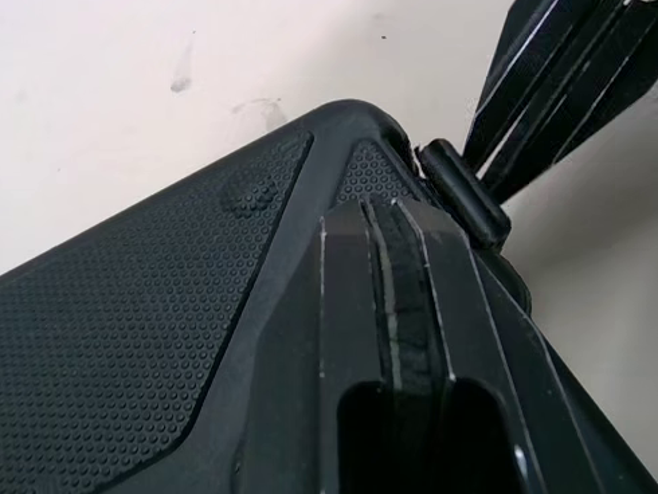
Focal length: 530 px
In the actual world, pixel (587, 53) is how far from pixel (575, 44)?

Around 0.3 centimetres

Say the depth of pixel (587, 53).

Around 10.9 centimetres

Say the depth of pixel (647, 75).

Around 10.8 centimetres

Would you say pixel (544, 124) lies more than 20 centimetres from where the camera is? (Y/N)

N

